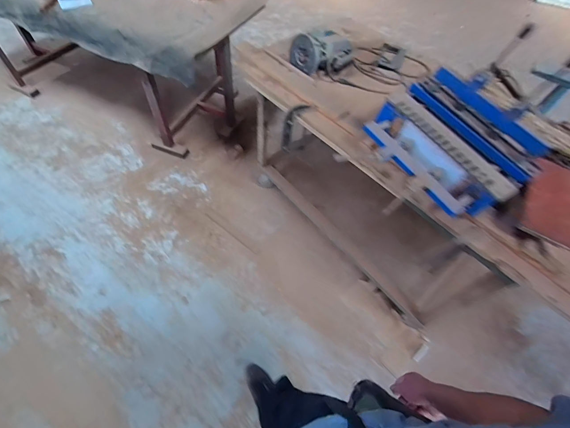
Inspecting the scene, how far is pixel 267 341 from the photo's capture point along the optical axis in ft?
4.527

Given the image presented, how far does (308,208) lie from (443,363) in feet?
3.105

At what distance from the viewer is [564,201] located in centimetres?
85.8

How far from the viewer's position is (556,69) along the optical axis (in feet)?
6.140

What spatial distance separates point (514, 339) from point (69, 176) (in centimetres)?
265.9

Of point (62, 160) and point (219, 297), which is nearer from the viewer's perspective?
point (219, 297)

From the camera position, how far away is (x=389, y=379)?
51.13 inches

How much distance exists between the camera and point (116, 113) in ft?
6.819

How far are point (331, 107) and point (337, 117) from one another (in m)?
0.052

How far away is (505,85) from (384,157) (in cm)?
74.9

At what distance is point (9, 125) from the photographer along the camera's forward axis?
6.436 feet

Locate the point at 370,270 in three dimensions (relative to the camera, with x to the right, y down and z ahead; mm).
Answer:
(404, 264, 1390)

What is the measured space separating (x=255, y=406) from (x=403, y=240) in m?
1.180

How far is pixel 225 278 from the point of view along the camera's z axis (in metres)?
1.477

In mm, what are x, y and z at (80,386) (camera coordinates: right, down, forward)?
(-848, 714, 1182)

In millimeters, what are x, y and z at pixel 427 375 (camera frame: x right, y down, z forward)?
(636, 721, 1334)

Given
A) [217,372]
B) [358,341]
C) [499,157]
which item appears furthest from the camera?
[358,341]

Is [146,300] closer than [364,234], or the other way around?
[146,300]

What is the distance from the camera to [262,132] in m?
1.483

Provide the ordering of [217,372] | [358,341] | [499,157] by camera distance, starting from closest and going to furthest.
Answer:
[499,157] < [217,372] < [358,341]

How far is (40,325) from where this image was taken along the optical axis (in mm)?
1302

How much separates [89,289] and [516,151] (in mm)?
1816

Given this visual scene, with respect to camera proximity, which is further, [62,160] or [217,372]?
[62,160]
